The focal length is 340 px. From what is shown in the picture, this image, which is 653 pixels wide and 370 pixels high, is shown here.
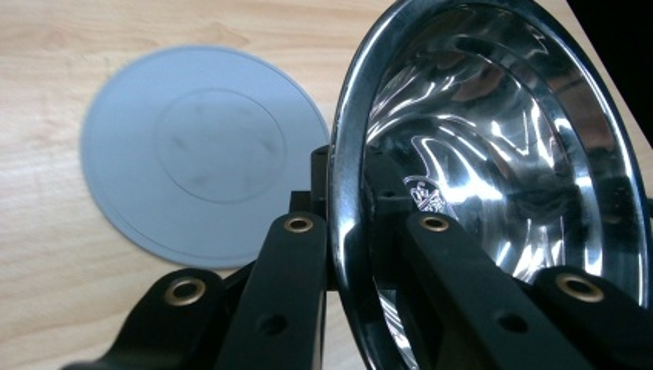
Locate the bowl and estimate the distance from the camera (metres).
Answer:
(493, 154), 0.163 metres

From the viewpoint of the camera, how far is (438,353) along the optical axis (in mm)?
62

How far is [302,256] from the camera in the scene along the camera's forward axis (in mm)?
68

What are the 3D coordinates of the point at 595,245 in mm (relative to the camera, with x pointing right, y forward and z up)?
(123, 152, -28)

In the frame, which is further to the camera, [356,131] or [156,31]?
[156,31]

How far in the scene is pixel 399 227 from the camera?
8.0 cm

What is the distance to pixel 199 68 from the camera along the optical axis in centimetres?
23.3

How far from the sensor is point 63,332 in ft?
0.536

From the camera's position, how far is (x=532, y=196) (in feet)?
0.532

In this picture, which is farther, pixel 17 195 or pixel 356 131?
pixel 17 195

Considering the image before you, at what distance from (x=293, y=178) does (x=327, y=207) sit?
152 millimetres

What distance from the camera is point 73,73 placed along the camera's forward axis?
7.97 inches

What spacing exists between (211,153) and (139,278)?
0.084 meters

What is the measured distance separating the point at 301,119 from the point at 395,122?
11.8cm

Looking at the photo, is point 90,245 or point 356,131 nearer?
point 356,131

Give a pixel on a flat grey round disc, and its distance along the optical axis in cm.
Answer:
(204, 154), 21.5 cm

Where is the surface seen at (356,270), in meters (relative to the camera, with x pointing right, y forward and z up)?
(0.007, 0.080, -0.020)

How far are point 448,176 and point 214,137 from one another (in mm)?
149

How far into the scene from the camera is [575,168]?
0.158 meters
